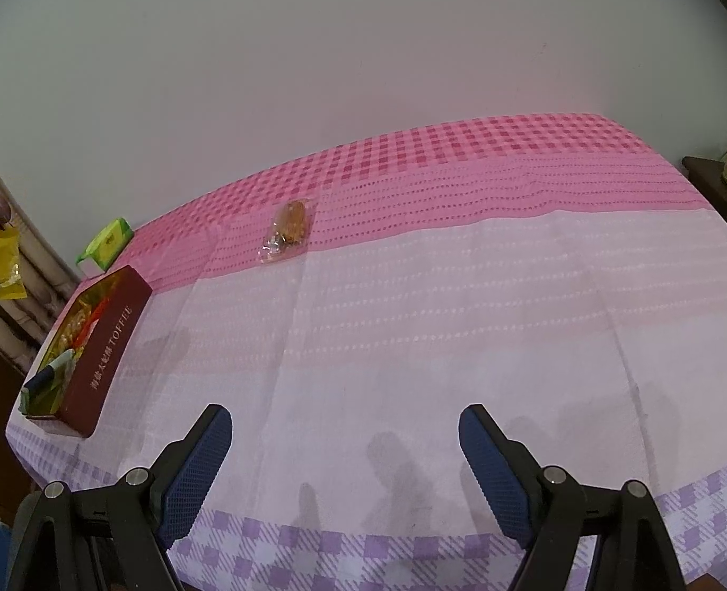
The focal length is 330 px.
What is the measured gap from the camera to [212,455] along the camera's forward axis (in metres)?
0.085

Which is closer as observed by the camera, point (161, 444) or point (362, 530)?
point (362, 530)

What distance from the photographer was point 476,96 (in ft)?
1.419

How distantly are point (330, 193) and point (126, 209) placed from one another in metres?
0.592

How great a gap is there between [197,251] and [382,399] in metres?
0.361

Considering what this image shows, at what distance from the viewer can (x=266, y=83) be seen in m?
0.443

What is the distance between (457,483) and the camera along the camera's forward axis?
144mm

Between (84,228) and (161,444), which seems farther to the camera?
(84,228)

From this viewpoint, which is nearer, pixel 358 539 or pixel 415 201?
pixel 358 539

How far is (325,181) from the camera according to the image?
0.432 meters

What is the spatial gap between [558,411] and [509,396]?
3.1cm

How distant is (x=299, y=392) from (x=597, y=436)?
19.1cm

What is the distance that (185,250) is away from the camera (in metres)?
0.445

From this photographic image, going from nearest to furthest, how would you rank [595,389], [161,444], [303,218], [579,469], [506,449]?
[506,449] < [579,469] < [595,389] < [161,444] < [303,218]

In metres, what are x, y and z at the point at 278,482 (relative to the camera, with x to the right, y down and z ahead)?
(-0.051, 0.113, 0.170)

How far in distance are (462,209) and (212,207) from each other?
17.03 inches

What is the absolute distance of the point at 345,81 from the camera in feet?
1.442

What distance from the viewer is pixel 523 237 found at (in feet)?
0.817

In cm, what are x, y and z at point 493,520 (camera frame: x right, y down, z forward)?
(6.7, 10.9, 12.4)

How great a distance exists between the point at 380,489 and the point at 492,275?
0.168 meters

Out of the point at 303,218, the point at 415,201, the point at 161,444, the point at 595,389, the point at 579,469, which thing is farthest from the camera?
the point at 303,218

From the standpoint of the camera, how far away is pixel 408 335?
21.9 centimetres

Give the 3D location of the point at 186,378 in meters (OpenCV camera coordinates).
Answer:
(-0.158, 0.072, 0.255)
